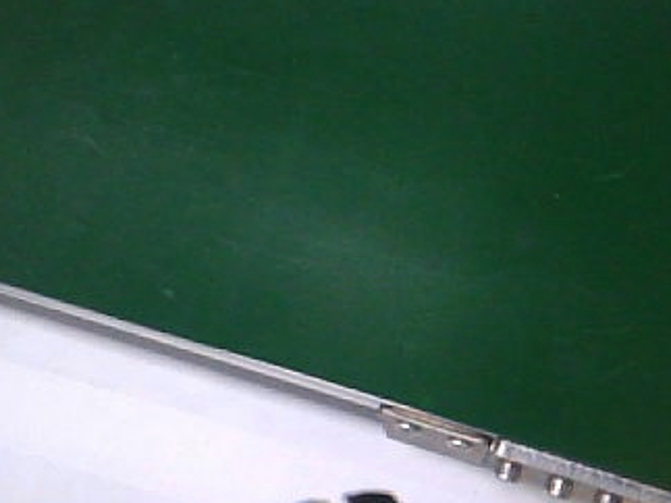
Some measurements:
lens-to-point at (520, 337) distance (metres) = 0.285
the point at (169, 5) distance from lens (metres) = 0.323
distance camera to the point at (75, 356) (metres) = 0.372
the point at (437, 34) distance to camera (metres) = 0.311
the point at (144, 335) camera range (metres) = 0.298
